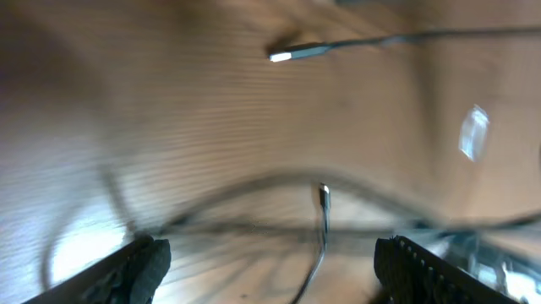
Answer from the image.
| depth of pixel (506, 100) (inches) | 27.9 |
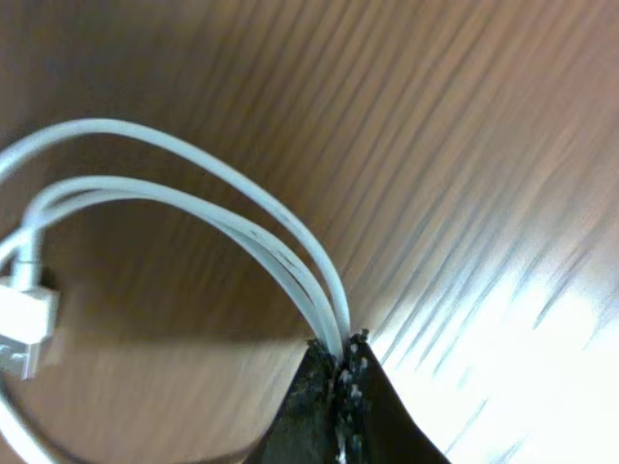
| depth of pixel (372, 187) (inches) | 4.3 |
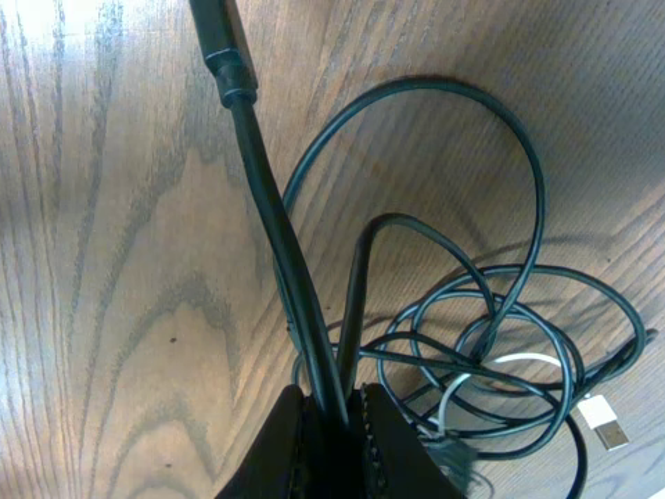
| depth of pixel (452, 169) (inches) | 8.1 |
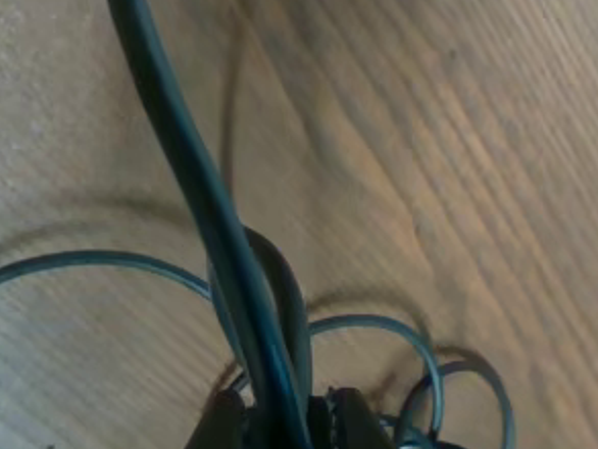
| depth of pixel (480, 423) (inches) | 12.6 |
